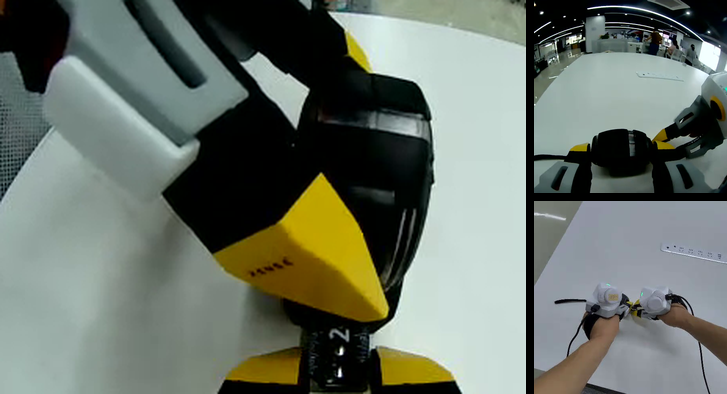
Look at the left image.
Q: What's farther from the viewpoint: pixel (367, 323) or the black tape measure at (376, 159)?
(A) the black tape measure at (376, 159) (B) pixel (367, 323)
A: B
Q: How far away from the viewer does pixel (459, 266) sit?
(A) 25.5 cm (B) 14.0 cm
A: B
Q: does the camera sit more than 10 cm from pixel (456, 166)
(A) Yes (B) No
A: A
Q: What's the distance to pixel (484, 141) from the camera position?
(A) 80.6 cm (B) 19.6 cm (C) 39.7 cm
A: B
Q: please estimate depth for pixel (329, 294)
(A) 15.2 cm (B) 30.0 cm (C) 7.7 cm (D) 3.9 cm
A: C
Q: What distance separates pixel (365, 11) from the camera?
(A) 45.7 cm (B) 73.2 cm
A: B
